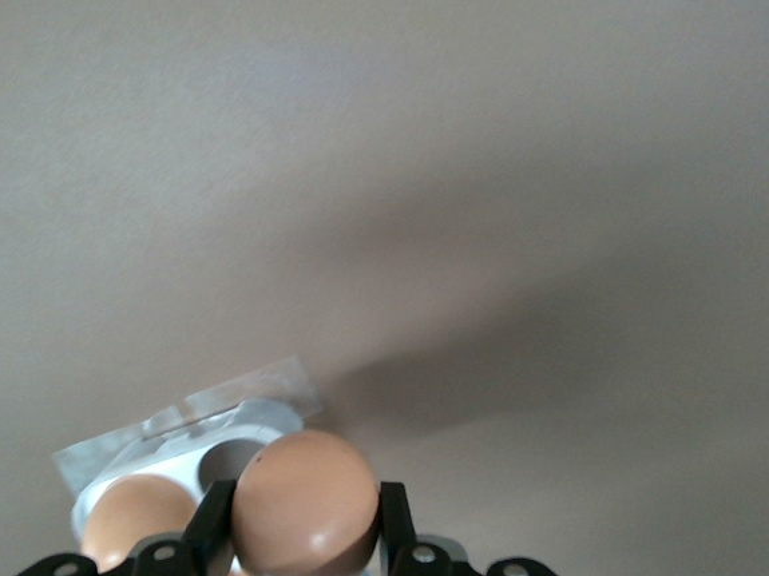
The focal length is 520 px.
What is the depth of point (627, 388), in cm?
24.1
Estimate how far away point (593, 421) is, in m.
0.25
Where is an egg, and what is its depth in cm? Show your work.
Position in the image: (306, 495)
Edge pixels: (232, 517), (376, 517)
Size in the image = 376 - 232 = 144 px
Actual size ≈ 3.9 cm
Depth = focal length * actual size / size in the image = 520 * 3.9 / 144 = 14.1 cm
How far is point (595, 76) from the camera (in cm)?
20.6
